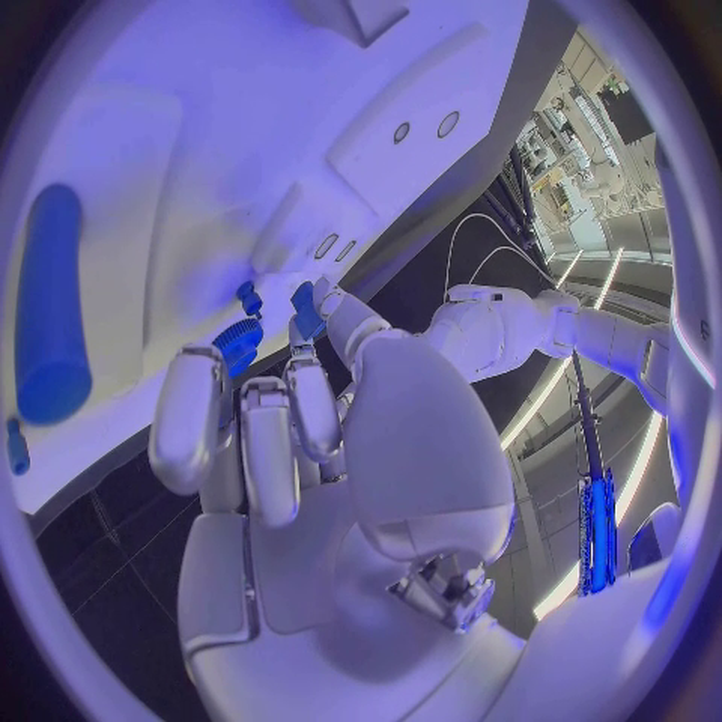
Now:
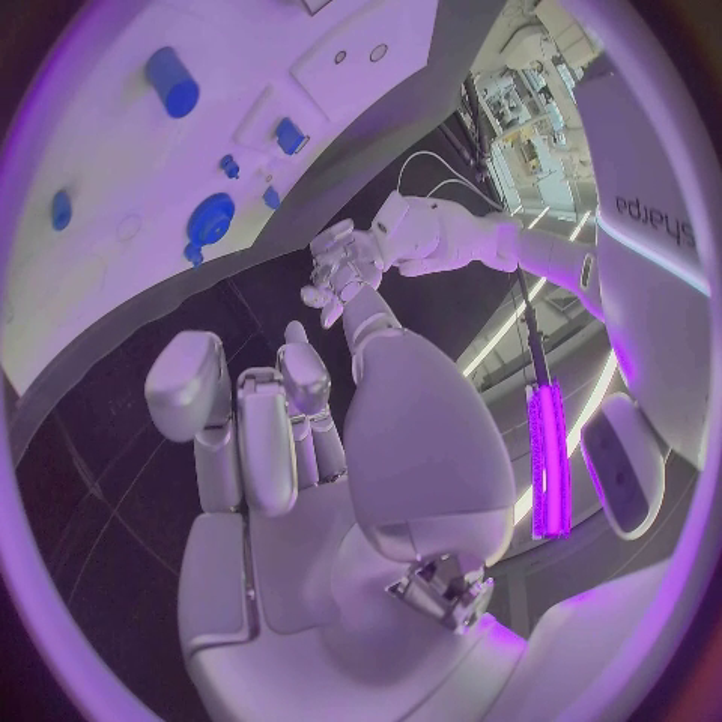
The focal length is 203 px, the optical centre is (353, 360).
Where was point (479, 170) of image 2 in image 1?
[526, 238]
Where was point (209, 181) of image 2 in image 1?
[225, 313]
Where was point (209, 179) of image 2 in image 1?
[225, 312]
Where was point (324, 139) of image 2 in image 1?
[370, 237]
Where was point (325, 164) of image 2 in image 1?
[370, 258]
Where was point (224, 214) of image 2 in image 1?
[250, 345]
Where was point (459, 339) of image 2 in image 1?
[503, 412]
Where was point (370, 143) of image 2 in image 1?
[419, 227]
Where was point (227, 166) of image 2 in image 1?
[247, 297]
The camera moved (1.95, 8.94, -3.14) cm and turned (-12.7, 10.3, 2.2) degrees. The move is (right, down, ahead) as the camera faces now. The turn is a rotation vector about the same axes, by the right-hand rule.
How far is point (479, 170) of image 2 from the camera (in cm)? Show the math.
In image 1: (526, 238)
Lens distortion: too large to triangulate
Estimated depth ~ 50.3 cm
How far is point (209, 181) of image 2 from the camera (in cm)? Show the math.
In image 1: (225, 313)
Lens distortion: too large to triangulate
Estimated depth ~ 13.6 cm
